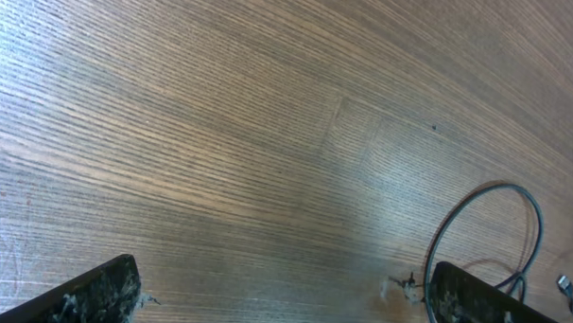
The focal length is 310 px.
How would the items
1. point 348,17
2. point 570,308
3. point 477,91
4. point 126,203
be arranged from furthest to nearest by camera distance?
point 570,308 > point 477,91 > point 348,17 > point 126,203

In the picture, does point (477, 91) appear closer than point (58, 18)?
No

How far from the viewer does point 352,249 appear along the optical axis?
23.2 cm

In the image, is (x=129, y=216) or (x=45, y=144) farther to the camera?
(x=129, y=216)

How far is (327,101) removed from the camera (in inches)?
7.96

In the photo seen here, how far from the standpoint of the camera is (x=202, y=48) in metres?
0.167

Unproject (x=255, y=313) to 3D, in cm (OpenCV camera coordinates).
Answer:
(-2.1, 10.4, 20.9)

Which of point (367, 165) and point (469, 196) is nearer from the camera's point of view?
point (367, 165)

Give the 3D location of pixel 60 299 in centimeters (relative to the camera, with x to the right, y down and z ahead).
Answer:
(-4.8, 2.9, 6.4)

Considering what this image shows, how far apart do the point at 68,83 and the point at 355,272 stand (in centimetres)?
22.1

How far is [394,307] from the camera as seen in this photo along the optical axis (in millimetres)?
263

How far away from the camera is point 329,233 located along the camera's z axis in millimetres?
221

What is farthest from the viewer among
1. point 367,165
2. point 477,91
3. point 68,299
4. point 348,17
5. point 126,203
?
point 477,91

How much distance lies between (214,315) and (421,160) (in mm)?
191

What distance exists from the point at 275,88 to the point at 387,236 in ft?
0.483

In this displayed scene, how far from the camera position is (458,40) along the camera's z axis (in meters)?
0.237

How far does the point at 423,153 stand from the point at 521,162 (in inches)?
5.22

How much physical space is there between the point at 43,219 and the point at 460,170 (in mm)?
296

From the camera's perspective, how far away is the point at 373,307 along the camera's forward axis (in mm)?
252

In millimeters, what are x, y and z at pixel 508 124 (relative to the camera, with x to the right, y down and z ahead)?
(204, -34, 278)

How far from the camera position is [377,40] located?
209 mm

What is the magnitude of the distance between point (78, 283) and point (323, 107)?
16.3 cm

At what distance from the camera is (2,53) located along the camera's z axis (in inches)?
5.35
